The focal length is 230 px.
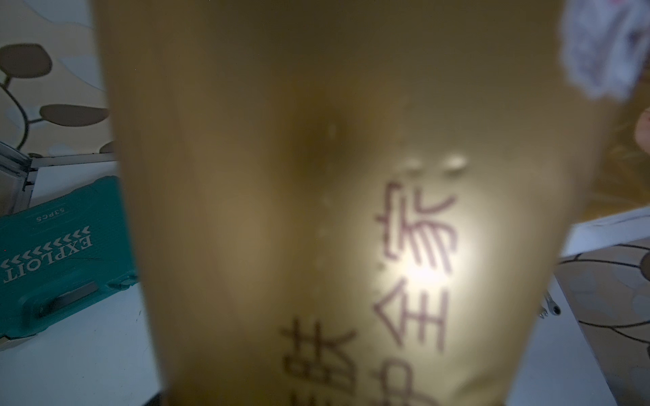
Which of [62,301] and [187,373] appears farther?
[62,301]

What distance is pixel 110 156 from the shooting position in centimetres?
49.5

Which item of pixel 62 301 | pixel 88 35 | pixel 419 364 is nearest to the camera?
pixel 419 364

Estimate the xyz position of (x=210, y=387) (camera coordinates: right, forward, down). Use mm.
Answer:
(-34, 67, 51)

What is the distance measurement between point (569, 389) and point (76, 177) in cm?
109.0

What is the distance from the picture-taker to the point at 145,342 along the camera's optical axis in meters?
0.39

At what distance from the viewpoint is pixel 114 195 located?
40.3 cm

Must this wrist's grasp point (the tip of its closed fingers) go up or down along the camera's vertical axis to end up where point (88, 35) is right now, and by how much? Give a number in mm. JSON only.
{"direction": "up", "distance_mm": 262}

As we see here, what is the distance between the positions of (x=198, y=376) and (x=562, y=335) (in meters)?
0.74

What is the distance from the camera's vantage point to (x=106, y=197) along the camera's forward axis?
15.76 inches

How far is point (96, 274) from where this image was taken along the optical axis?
0.36 meters

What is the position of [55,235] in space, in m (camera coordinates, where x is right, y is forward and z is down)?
(-0.440, 0.371, 0.050)

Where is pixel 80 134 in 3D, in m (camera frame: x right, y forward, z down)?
(-0.481, 0.446, -0.127)

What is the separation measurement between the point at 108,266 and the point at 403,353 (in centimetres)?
49.1

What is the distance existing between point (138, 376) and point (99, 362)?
6.8 centimetres

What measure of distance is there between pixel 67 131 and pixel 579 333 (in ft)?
3.74

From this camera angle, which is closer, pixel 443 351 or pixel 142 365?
pixel 443 351

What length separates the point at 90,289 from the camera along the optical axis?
36.3 cm

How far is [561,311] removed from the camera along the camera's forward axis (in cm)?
51.4

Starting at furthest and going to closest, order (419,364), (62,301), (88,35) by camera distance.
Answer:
(62,301) → (88,35) → (419,364)

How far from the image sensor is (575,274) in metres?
0.56

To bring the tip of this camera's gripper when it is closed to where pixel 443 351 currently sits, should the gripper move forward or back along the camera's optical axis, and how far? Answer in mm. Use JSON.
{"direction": "back", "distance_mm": 45}

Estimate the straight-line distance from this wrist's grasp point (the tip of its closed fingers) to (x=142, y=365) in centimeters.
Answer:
45.9

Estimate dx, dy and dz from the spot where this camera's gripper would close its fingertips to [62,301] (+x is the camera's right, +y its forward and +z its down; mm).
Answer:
(-415, 263, 97)

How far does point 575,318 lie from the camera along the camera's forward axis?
1.859ft

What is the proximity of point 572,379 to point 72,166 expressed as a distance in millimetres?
1120
